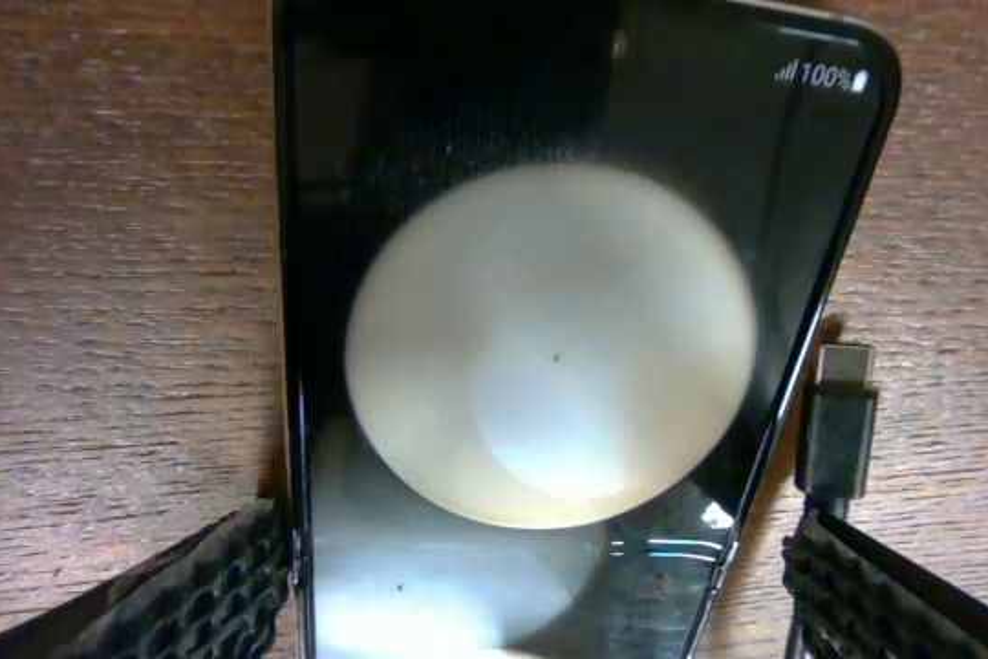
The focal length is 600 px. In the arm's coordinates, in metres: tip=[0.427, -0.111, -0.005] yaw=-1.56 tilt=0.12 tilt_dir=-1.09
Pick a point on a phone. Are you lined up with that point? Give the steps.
Phone: at (723, 97)
Spot straight below the gripper: (544, 535)
Gap right in the image ≈ 0.021 m
Gap up in the image ≈ 0.066 m
Image right, in the arm's axes = (cos(yaw), sin(yaw)) = (cos(-1.56), sin(-1.56)) = (0.011, -1.000)
Image up, in the arm's axes = (-sin(yaw), cos(yaw)) = (1.000, 0.011)
Move = gap right × image right + gap up × image up = 0.021 × (0.011, -1.000) + 0.066 × (1.000, 0.011) = (0.066, -0.020) m
Goal = tip + move = (0.427, -0.111) + (0.066, -0.020) = (0.493, -0.131) m
Length of the move = √(0.066² + (-0.020)²) = 0.069 m
Lined up (within 0.02 m)? 0.069 ≥ 0.02, so no
